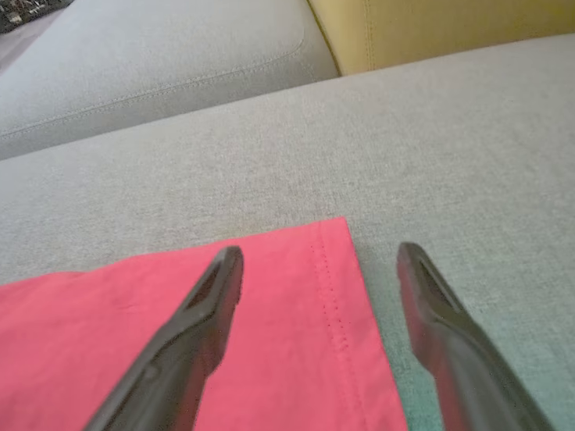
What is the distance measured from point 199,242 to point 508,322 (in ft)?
0.499

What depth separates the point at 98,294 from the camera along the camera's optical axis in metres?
0.177

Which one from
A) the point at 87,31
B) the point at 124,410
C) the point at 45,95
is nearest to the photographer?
the point at 124,410

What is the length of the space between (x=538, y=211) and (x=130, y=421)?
0.189 metres

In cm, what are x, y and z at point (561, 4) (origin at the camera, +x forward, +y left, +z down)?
(41.1, -30.8, -23.9)

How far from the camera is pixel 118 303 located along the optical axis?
0.561 ft

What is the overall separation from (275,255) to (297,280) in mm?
17

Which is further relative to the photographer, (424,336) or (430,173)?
(430,173)

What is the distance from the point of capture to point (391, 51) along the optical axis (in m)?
0.447

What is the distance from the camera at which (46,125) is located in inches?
20.64

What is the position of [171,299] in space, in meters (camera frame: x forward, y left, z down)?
(0.168, 0.050, 0.036)

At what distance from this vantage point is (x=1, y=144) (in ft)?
1.745

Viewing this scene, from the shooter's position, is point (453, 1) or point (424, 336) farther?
point (453, 1)

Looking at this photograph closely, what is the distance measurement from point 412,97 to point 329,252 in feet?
0.559

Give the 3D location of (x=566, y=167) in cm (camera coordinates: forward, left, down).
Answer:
(19.4, -14.8, -2.6)

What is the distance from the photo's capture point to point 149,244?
21.9cm

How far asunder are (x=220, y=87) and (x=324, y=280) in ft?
1.344

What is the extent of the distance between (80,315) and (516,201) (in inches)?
8.28

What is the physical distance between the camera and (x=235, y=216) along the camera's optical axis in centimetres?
22.0

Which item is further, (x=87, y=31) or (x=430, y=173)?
(x=87, y=31)

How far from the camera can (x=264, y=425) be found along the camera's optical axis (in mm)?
126

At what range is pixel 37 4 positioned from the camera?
8.901 feet

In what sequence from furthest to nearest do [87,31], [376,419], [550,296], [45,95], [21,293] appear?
1. [87,31]
2. [45,95]
3. [21,293]
4. [550,296]
5. [376,419]
